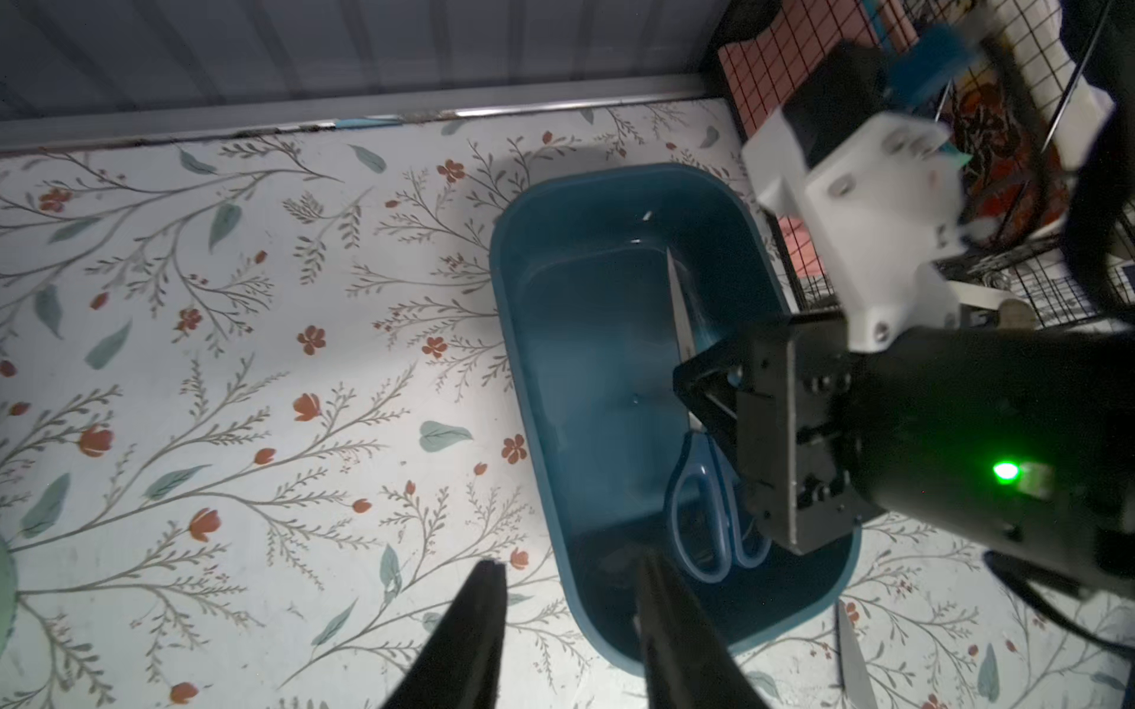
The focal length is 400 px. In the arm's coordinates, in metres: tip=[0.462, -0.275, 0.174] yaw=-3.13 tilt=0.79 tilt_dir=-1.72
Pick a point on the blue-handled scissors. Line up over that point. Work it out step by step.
Blue-handled scissors: pixel (703, 464)
Spot straight below the gripper: (526, 524)
Offset right in the picture: about 0.089 m
Offset up in the picture: about 0.031 m
Picture right, in the arm's axes = (cos(yaw), sin(yaw)) = (cos(-3.13), sin(-3.13)) = (-1.000, -0.012)
Picture up, in the arm's axes = (-sin(yaw), cos(yaw)) = (0.012, -1.000)
Move = offset right * picture right + offset up * picture up = 0.089 * (-1.000, -0.012) + 0.031 * (0.012, -1.000) = (-0.089, -0.032) m
Goal = tip + move = (0.462, -0.275) + (-0.089, -0.032) = (0.373, -0.307) m
Distance to move = sqrt((-0.089)^2 + (-0.032)^2) = 0.095 m
Lined up before the move (within 0.02 m)? 0.095 >= 0.02, so no
